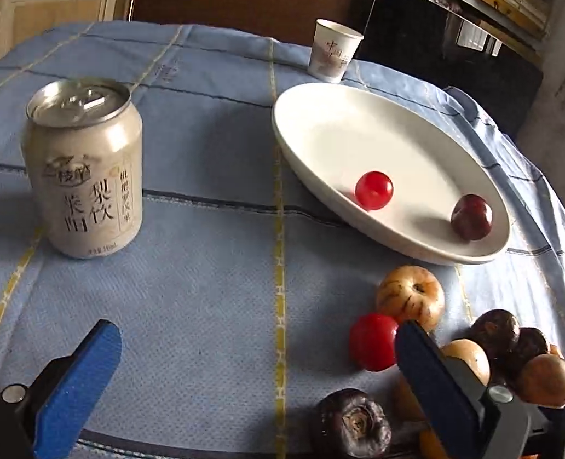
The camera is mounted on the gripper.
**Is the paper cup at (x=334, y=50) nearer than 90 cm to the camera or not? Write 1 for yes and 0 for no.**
1

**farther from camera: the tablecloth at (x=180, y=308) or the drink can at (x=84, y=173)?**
The tablecloth

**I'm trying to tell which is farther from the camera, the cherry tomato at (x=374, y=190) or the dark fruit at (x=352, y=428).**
The cherry tomato

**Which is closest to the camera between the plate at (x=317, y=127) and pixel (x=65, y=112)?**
Pixel (x=65, y=112)

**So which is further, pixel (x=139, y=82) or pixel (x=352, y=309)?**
Pixel (x=139, y=82)

